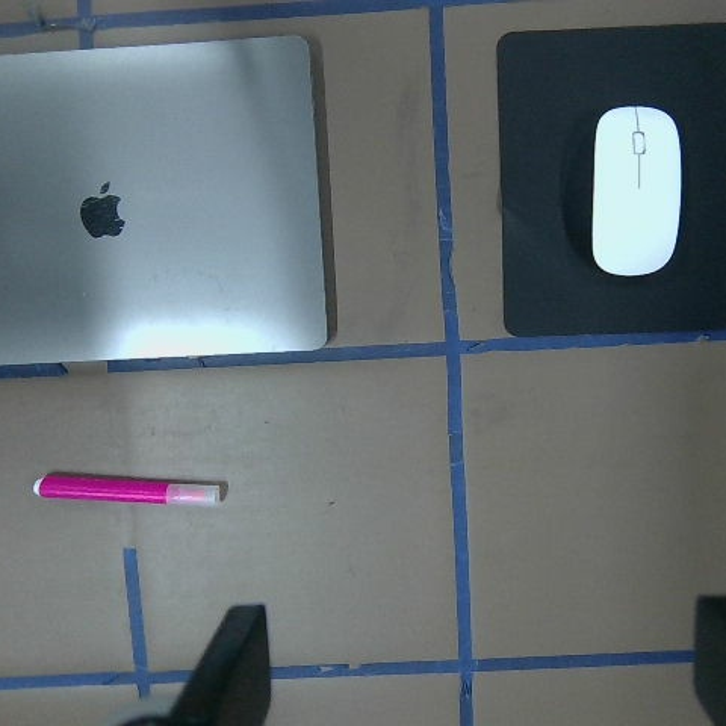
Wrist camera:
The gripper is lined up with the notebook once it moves 22.0cm left and 12.6cm up.
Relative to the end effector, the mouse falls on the right.
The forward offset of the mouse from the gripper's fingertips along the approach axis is 32.8cm.
